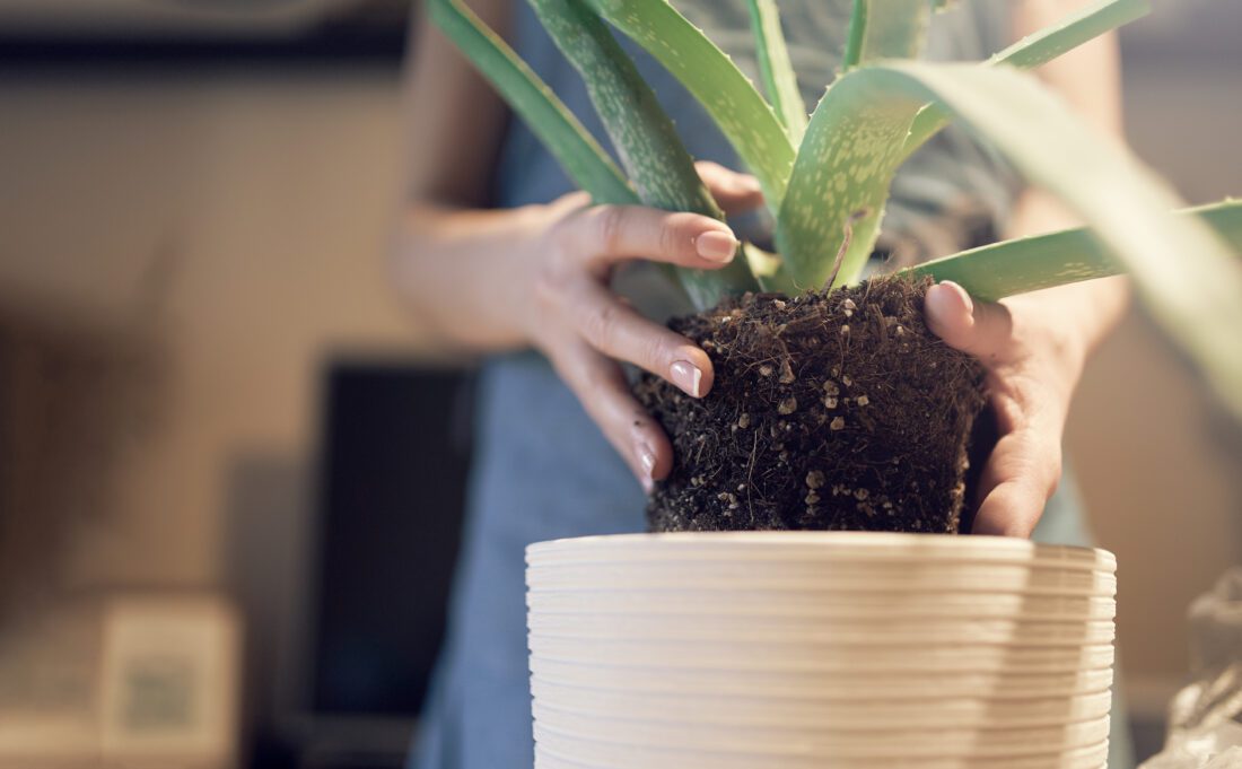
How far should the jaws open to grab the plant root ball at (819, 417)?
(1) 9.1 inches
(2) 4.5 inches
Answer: 2
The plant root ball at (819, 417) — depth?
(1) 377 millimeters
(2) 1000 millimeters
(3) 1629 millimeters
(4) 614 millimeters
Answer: 4
